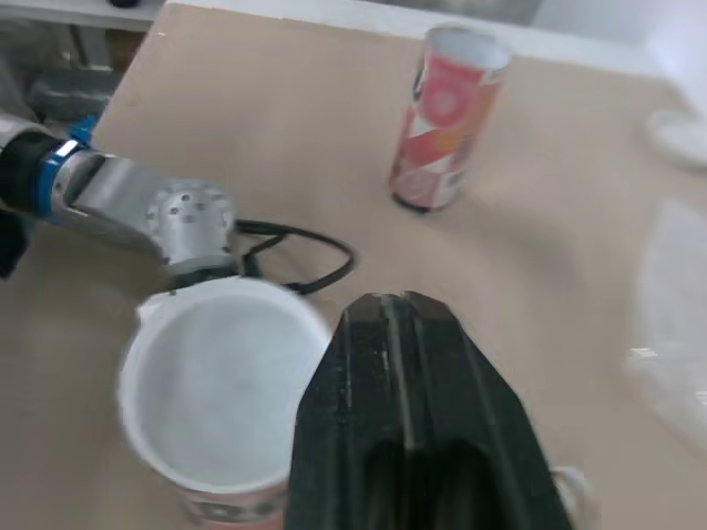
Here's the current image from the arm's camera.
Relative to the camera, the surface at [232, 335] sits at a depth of 15.4 cm.
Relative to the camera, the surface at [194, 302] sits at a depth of 15.0 cm.
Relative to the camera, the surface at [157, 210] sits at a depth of 29.0 cm.
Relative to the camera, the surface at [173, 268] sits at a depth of 27.2 cm.
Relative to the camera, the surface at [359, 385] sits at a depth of 6.2 cm.
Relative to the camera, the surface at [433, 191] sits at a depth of 39.4 cm.
